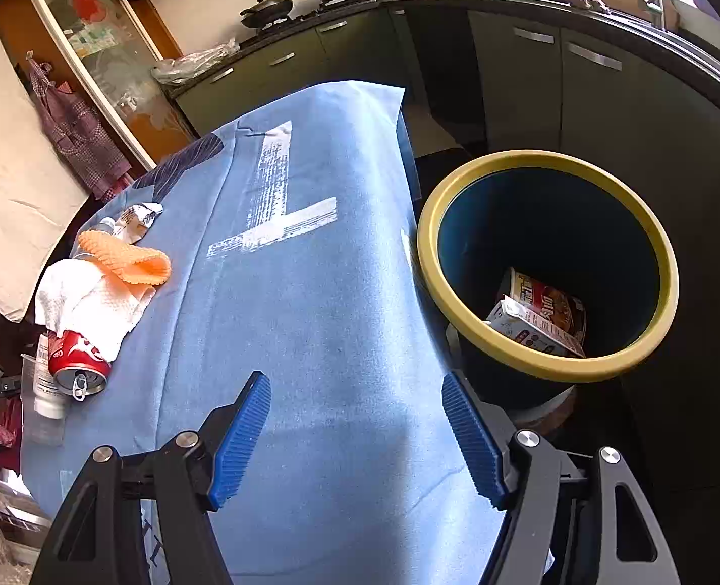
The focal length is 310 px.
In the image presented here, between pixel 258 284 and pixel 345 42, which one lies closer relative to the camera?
pixel 258 284

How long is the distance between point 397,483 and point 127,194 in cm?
59.5

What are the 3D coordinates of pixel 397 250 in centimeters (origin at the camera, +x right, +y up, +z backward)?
(2.4, 2.7, -19.9)

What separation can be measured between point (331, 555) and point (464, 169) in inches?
12.22

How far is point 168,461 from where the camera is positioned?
0.060 m

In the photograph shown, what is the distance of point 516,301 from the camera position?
27.9 cm

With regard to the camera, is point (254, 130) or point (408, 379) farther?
point (254, 130)

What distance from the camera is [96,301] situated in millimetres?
196

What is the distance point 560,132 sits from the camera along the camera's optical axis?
54.1 centimetres

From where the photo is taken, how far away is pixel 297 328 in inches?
6.72

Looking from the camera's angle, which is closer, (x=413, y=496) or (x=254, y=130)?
(x=413, y=496)

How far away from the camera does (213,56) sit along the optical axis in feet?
4.096

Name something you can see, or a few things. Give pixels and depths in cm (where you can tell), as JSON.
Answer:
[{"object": "yellow-rimmed bin", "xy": [547, 366], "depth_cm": 15.6}, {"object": "red can", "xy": [77, 361]}]

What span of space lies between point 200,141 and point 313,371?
42.4 cm

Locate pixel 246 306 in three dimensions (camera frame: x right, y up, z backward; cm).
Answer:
(-7.4, -0.9, -19.3)

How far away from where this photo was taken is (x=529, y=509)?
0.047 metres

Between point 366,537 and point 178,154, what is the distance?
1.761ft

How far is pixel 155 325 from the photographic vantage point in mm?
217
